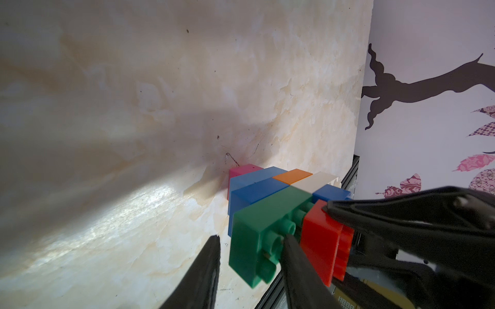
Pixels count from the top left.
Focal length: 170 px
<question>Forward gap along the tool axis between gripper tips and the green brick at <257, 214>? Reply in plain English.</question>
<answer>Counting only the direction the gripper points, the green brick at <257, 214> is ahead of the jaw tips by 0.3 inches.</answer>
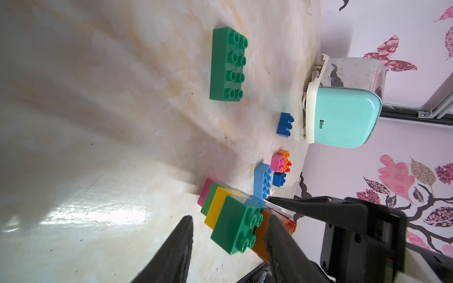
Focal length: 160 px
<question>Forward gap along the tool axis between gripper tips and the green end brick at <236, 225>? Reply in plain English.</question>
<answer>Counting only the direction the gripper points, the green end brick at <236, 225> is ahead of the jaw tips by 0.4 inches.</answer>
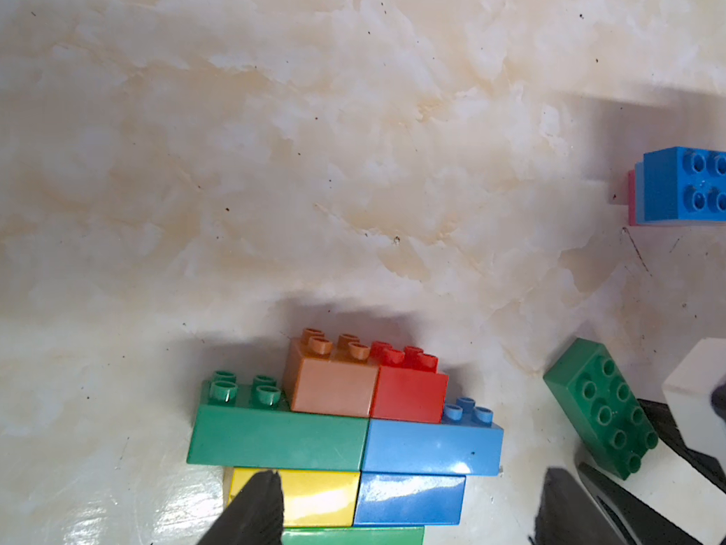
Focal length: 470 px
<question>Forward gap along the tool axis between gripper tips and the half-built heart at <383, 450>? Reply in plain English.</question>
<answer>Counting only the direction the gripper points, the half-built heart at <383, 450> is ahead of the jaw tips by 2.6 inches.</answer>
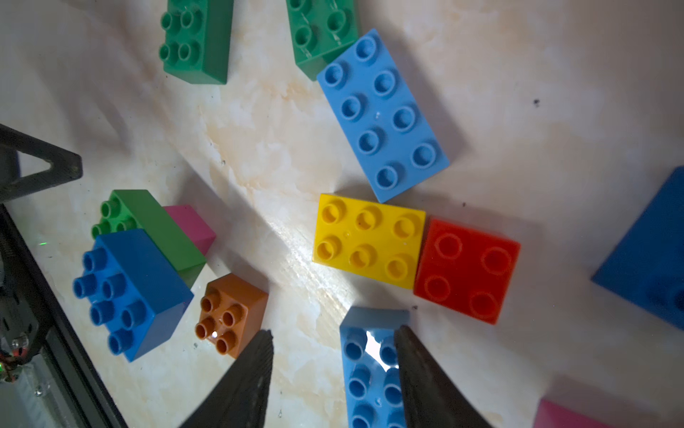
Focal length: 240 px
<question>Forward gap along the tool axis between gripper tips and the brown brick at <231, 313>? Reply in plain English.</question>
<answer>Counting only the direction the gripper points, the brown brick at <231, 313> is ahead of the jaw tips by 1.2 inches.</answer>
